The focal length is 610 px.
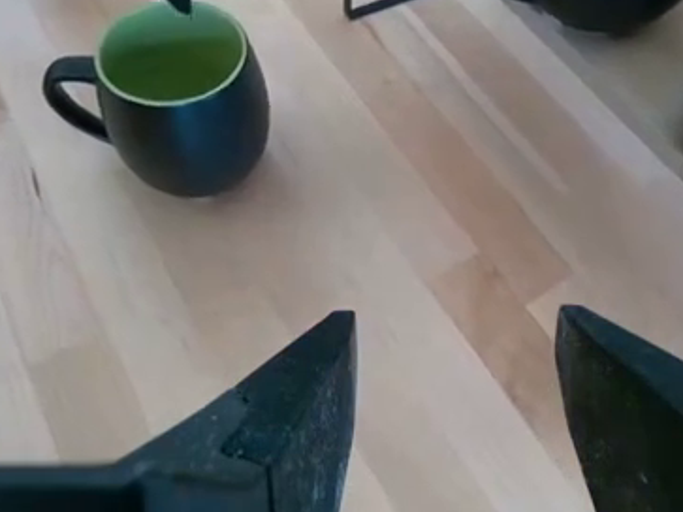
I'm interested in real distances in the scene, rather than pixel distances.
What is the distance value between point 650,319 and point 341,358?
0.377m

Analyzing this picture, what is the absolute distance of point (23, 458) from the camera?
1.170 feet

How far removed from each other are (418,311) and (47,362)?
0.226 m

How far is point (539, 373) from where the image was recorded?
1.246ft

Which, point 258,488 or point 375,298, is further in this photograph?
point 375,298

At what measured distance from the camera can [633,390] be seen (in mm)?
76

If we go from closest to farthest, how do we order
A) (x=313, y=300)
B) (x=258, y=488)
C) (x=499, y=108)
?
(x=258, y=488), (x=313, y=300), (x=499, y=108)

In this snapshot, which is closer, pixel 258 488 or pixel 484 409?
pixel 258 488

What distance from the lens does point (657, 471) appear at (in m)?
0.071

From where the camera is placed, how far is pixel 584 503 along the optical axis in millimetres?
343

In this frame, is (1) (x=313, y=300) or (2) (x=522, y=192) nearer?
(1) (x=313, y=300)

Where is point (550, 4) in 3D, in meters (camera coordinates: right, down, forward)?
(0.107, -0.129, 0.301)

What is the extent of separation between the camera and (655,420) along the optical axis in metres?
0.071

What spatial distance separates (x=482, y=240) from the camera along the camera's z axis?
426 millimetres

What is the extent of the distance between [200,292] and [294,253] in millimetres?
66

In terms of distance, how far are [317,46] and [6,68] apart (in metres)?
0.243

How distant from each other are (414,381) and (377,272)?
3.08 inches

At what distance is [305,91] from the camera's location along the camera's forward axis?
491mm

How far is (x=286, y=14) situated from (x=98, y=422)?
14.22 inches

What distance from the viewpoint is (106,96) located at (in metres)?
0.359

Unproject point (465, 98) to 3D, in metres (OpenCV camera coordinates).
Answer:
(0.102, -0.129, 0.491)

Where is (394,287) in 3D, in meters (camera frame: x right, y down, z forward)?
(0.036, 0.020, 0.409)

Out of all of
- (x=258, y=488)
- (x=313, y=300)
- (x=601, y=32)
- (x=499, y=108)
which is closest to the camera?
(x=258, y=488)
